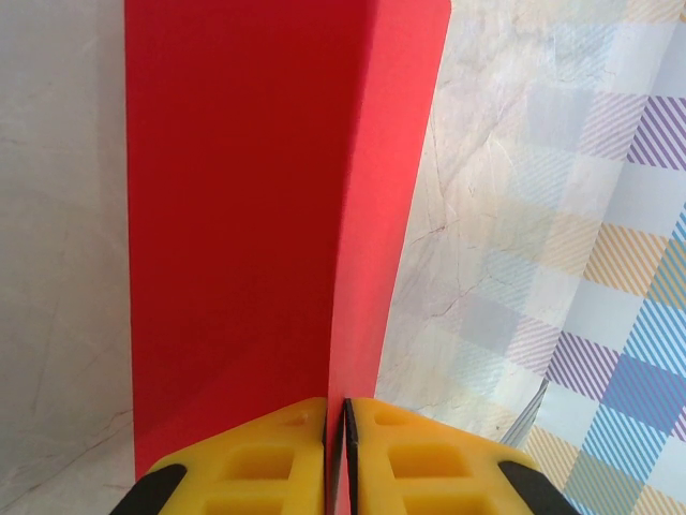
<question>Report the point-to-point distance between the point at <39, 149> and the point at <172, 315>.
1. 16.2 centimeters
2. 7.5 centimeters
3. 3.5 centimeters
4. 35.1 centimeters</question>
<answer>3. 3.5 centimeters</answer>
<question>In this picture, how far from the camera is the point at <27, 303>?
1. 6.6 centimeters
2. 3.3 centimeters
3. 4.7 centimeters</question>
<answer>1. 6.6 centimeters</answer>
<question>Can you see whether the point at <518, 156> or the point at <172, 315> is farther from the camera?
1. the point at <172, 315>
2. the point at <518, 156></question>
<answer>2. the point at <518, 156></answer>
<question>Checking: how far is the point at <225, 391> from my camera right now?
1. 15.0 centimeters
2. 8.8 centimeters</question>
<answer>2. 8.8 centimeters</answer>
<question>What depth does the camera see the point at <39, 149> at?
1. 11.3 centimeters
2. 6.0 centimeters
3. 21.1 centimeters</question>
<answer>2. 6.0 centimeters</answer>
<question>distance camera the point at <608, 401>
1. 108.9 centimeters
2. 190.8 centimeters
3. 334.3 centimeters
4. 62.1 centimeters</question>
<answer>4. 62.1 centimeters</answer>
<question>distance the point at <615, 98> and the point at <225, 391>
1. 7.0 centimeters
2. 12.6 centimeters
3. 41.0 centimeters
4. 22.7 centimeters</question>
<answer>3. 41.0 centimeters</answer>
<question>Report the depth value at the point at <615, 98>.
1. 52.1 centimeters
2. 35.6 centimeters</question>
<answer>2. 35.6 centimeters</answer>
